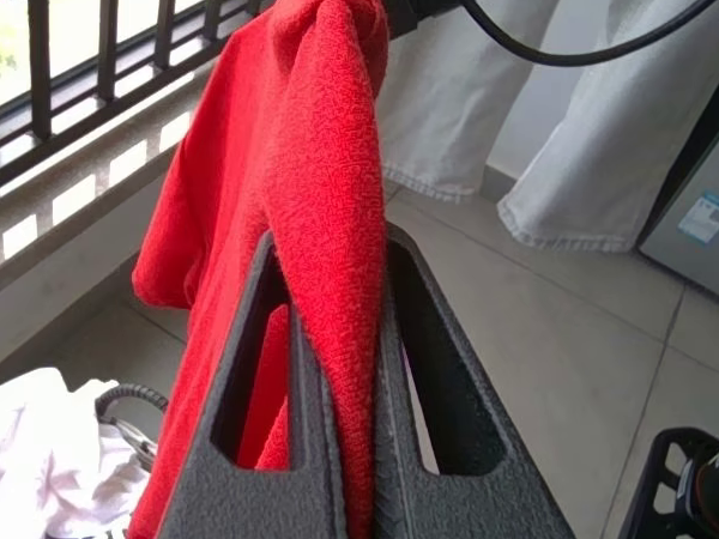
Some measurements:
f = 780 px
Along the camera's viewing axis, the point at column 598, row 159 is 93.5 cm out.
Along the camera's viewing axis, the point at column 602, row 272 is 175.2 cm out.
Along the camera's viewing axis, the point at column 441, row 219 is 172.5 cm out.
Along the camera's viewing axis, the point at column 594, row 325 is 162.2 cm out.
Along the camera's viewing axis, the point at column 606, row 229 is 101.5 cm out.
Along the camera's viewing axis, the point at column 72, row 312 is 118.9 cm out.
